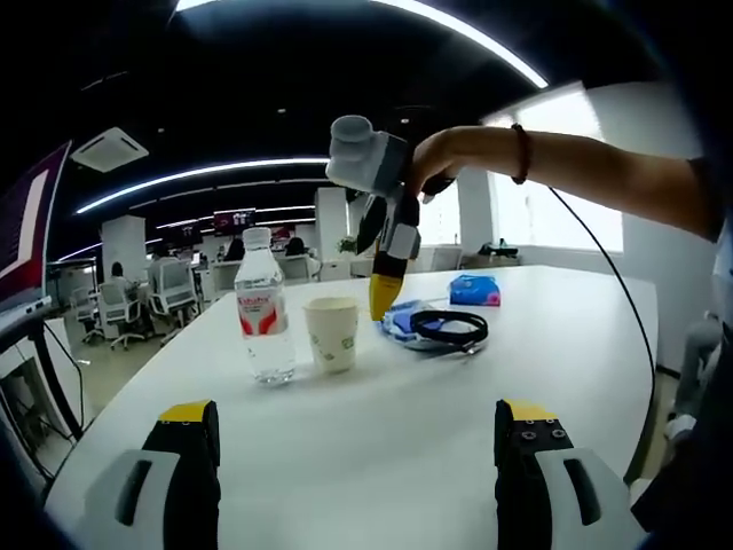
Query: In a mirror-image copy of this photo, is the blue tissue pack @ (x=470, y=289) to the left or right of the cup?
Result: left
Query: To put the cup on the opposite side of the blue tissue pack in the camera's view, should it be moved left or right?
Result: right
